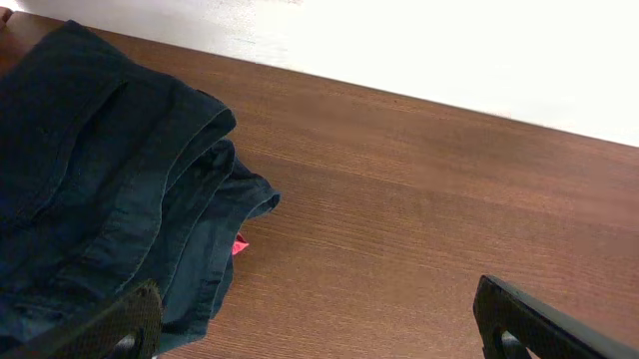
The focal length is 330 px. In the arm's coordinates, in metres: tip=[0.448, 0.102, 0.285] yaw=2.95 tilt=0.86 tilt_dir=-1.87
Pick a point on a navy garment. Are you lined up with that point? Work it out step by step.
Navy garment: at (132, 193)
Spot straight below the gripper: (287, 311)
Gap right in the picture ~ -0.120 m
Gap up in the picture ~ 0.073 m
Picture right, in the arm's axes = (cos(yaw), sin(yaw)) = (cos(2.95), sin(2.95)) = (-0.982, 0.190)
Picture up, in the arm's axes = (-sin(yaw), cos(yaw)) = (-0.190, -0.982)
Move = gap right * picture right + gap up * picture up = -0.120 * (-0.982, 0.190) + 0.073 * (-0.190, -0.982) = (0.104, -0.094) m
Target = tip + move = (0.448, 0.102) + (0.104, -0.094) = (0.552, 0.008) m
Length of the move = sqrt(0.104**2 + (-0.094)**2) = 0.140 m
Lined up (within 0.02 m)? 0.140 >= 0.02, so no
